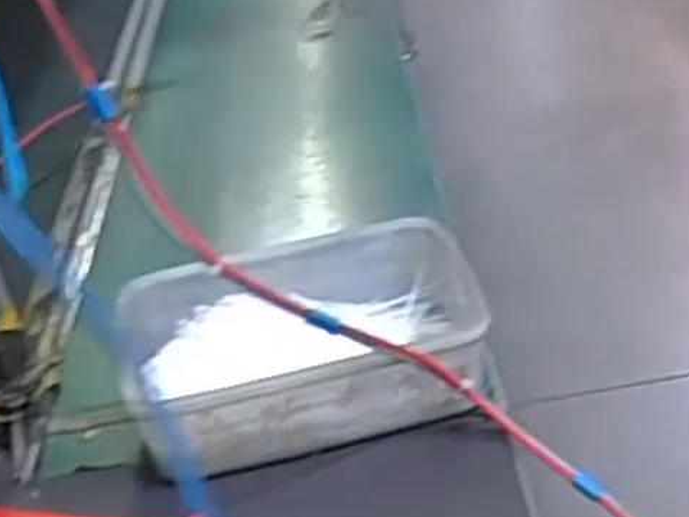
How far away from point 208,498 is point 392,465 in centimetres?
11.2

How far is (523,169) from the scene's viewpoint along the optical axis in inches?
92.45

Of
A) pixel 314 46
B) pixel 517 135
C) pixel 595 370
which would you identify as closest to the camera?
pixel 314 46

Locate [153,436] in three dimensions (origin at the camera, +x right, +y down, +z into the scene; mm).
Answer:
(-108, 102, 611)

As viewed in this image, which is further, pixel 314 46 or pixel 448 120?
pixel 448 120

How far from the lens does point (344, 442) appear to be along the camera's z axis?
0.647m

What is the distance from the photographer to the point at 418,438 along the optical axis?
64.9 centimetres

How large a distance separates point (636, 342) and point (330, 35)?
0.876 m

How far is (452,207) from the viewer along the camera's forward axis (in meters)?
2.262

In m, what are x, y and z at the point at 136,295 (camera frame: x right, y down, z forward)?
(-0.140, 0.025, 0.725)

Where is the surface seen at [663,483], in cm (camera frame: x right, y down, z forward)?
(48.9, 34.4, 158.1)

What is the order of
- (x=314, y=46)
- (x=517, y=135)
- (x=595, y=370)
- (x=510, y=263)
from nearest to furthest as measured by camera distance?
(x=314, y=46) < (x=595, y=370) < (x=510, y=263) < (x=517, y=135)

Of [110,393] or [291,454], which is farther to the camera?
[110,393]

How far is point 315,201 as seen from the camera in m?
0.921

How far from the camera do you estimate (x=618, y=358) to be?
5.964ft

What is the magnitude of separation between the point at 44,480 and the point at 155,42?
2.315ft

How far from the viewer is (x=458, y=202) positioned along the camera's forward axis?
2265 mm

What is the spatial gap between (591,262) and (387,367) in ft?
5.083

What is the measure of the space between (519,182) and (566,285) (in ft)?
1.194

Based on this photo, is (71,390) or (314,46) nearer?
(71,390)

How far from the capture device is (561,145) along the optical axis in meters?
2.453

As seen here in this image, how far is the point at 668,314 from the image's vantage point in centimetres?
192.5

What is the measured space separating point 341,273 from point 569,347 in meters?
1.182
